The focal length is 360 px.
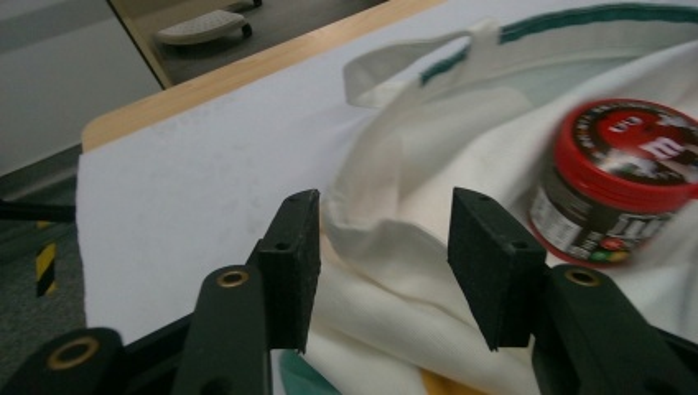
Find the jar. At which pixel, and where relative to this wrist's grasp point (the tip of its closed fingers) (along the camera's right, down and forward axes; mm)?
(624, 180), offset (113, -15, 44)

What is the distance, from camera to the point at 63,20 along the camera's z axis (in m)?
1.023

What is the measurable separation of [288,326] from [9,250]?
1.447 meters

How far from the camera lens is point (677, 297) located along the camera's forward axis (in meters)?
0.172

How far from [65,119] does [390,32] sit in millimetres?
1259

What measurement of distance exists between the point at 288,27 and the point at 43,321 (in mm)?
1486

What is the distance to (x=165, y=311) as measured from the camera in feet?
0.745

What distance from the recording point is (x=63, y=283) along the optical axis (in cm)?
98.8

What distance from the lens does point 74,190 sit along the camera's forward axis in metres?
1.238

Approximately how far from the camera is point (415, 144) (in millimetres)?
211

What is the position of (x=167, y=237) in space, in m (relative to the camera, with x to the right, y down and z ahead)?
(-0.135, 0.030, 0.264)

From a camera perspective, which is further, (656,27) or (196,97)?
(196,97)

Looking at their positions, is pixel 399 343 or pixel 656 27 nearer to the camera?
pixel 399 343

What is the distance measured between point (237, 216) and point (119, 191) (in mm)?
117

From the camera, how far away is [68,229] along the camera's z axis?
3.632 ft

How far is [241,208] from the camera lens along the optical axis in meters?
0.273

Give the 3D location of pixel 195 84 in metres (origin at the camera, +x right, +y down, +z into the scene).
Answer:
(-0.186, -0.136, 0.429)

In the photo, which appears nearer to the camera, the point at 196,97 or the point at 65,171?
the point at 196,97
